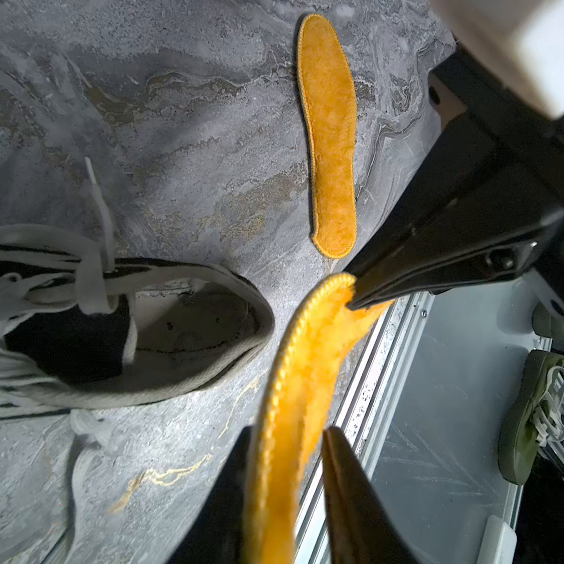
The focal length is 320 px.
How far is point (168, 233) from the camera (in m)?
0.241
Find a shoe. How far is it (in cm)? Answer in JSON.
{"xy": [533, 424], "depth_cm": 54.4}
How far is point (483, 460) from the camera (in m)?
0.528
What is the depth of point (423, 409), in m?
0.429
